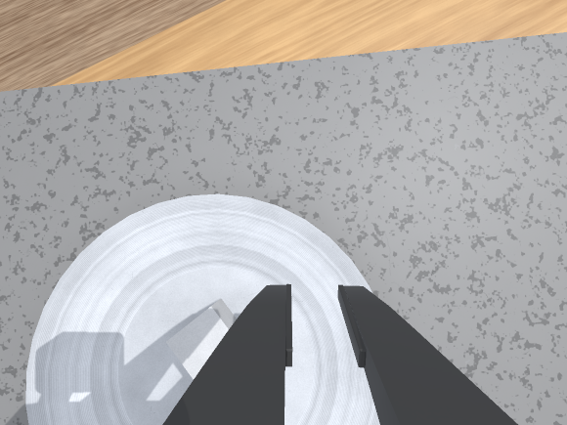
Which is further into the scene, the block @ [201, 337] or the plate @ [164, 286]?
the plate
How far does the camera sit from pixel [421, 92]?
0.243 metres
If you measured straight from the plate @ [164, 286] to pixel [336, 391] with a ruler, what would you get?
0.128 metres
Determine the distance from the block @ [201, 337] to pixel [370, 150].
0.160 metres
